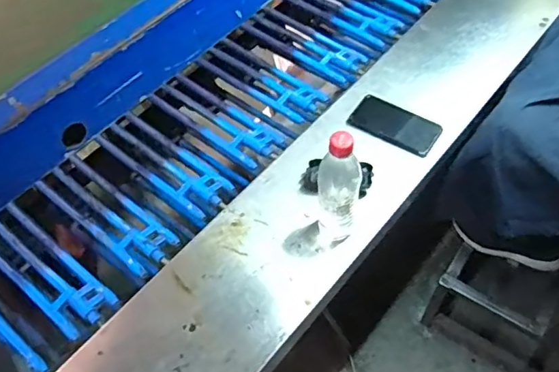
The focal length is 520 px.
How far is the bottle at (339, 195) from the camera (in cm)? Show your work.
Edge pixels: (339, 130), (339, 242)
Physical span parallel to the image plane ≈ 16.6 cm
Span in the image = 242 - 130 = 112 px
Distance = focal length * physical span / span in the image = 520 * 16.6 / 112 = 77.1 cm
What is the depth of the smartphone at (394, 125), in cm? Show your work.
Edge pixels: (355, 107), (435, 142)
Physical span parallel to the image plane ≈ 16.2 cm
Span in the image = sqrt((435 - 355)^2 + (142 - 107)^2) = 87 px
Distance = focal length * physical span / span in the image = 520 * 16.2 / 87 = 96.8 cm
